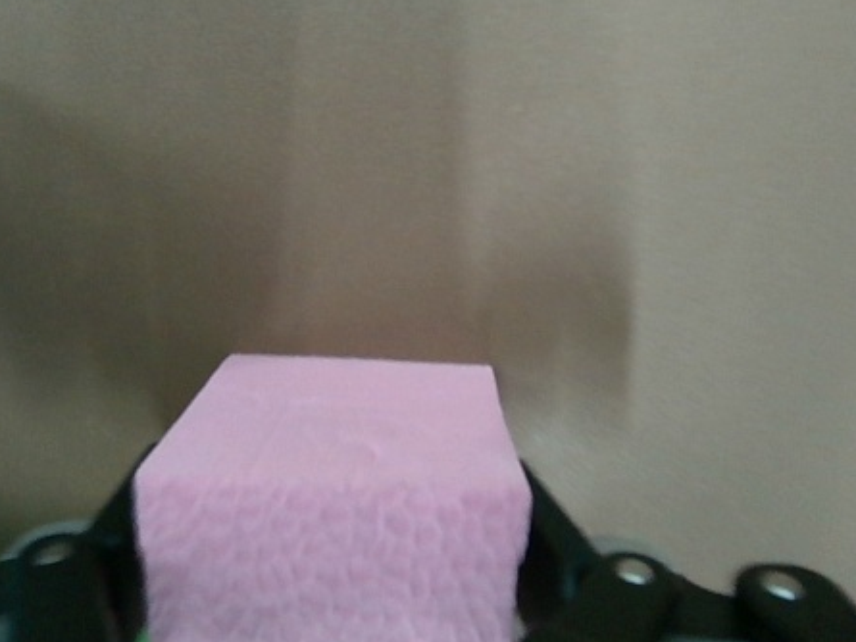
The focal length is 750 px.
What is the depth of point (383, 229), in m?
0.17
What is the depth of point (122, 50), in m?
0.16
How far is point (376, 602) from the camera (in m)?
0.11
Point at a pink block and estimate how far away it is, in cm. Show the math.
Pixel: (333, 504)
Endpoints: (137, 516), (528, 516)
Size in pixels = 528 − 137 = 391 px
True size ≈ 5.9 cm
Distance = focal length × true size / size in pixels = 750 × 5.9 / 391 = 11.3 cm
